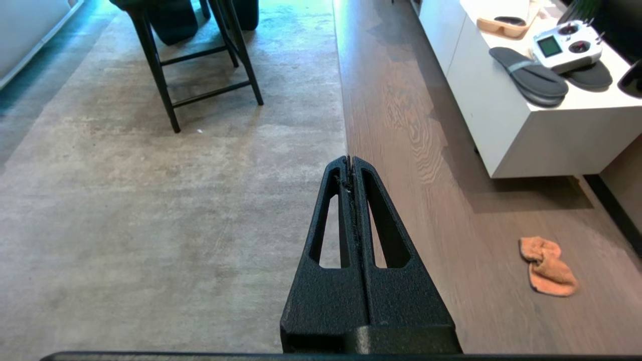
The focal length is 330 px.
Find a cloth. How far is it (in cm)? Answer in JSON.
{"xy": [546, 268], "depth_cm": 98.3}
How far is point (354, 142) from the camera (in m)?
1.385
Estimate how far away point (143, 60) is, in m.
1.815
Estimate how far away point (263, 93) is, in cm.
160.8
